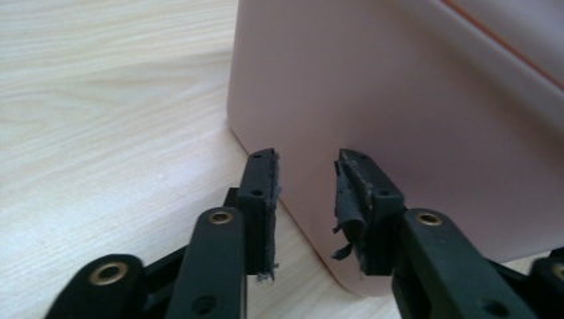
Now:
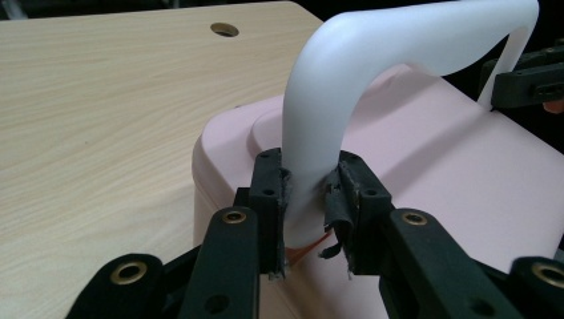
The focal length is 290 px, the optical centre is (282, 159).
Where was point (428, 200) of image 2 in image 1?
out of view
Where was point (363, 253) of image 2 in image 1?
on the gripper
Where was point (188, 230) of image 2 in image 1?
[221, 94]
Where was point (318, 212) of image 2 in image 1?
moved
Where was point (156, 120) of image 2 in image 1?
out of view
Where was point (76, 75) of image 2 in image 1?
out of view
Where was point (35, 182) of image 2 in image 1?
[42, 21]
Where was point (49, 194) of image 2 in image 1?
[59, 36]
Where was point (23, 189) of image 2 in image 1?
[27, 25]
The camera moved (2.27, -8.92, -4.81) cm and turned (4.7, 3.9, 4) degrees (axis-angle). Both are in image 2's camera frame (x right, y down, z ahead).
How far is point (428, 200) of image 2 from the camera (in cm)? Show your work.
Same point in image 1: out of view, so can't triangulate
Depth ≈ 14.6 cm
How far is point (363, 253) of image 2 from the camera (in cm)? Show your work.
Same point in image 1: it moves with the camera, so can't triangulate
Depth ≈ 7.7 cm
